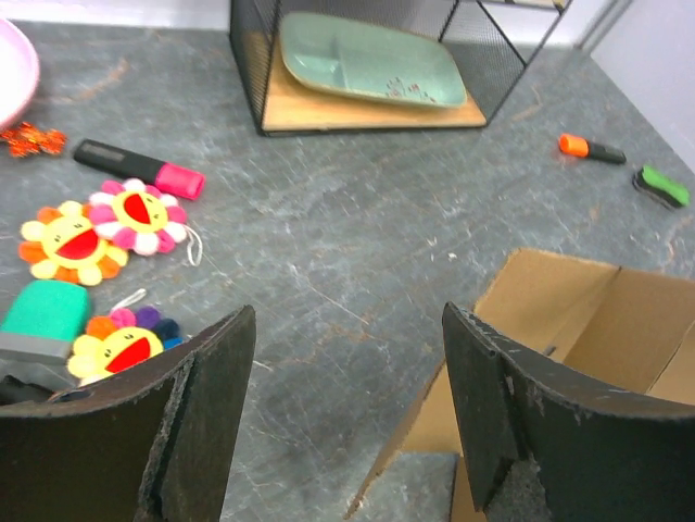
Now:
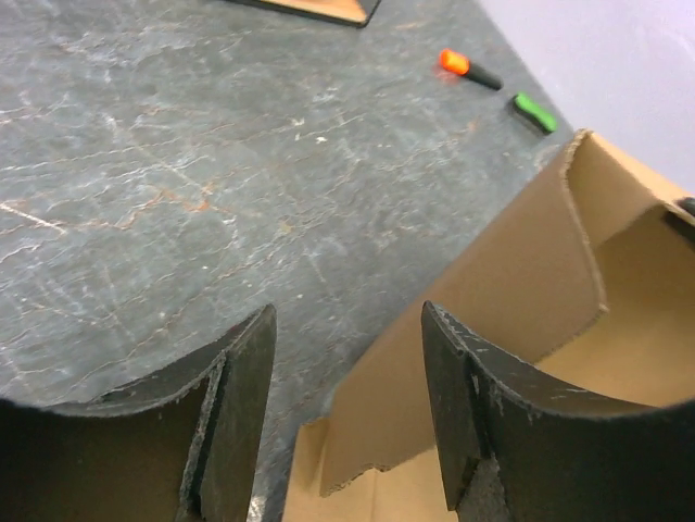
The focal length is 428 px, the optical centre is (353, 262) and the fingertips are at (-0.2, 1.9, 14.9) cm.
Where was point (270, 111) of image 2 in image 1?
[409, 235]
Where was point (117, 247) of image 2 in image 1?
[306, 379]
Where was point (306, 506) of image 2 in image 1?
out of view
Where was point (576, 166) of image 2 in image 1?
out of view
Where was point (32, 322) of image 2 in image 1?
[258, 445]
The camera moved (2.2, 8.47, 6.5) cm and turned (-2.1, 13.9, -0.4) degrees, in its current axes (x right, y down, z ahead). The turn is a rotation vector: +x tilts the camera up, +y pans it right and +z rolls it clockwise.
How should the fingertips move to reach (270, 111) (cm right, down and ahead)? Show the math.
In image 1: (409, 235)
Lens distortion: small
With the camera's turn undone = (409, 235) rotated by (2.1, -13.9, 0.4) degrees = (305, 219)
Disparity in y = 219 - 111 = 108 px
Pixels from centre = 219 - 262 = -43 px
Depth = (focal length * move down - pixels from centre * move ahead) / disparity = (428 * 8.47 - (-43) * 6.5) / 108 = (3625.16 - (-279.5)) / 108 = 3904.66 / 108 = 36.2 cm
Right of the camera ~ -7.1 cm
Down from the camera ~ -12.9 cm
Offset = (right, down, depth) - fingertips = (-7.1, -12.9, 36.2) - (-0.2, 1.9, 14.9) = (-6.9, -14.8, 21.3) cm
Would closing now pinch that exact spot? no
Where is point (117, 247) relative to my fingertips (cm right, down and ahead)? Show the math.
In image 1: (306, 379)
Lens distortion: small
With the camera's turn undone = (306, 379) rotated by (2.1, -13.9, 0.4) degrees = (196, 368)
Disparity in y = 368 - 247 = 121 px
Pixels from centre = 368 - 262 = 106 px
Depth = (focal length * move down - pixels from centre * move ahead) / disparity = (428 * 8.47 - 106 * 6.5) / 121 = (3625.16 - 689) / 121 = 2936.16 / 121 = 24.3 cm
Right of the camera ~ -13.6 cm
Down from the camera ~ -0.9 cm
Offset = (right, down, depth) - fingertips = (-13.6, -0.9, 24.3) - (-0.2, 1.9, 14.9) = (-13.4, -2.8, 9.4) cm
Would closing now pinch that exact spot? no
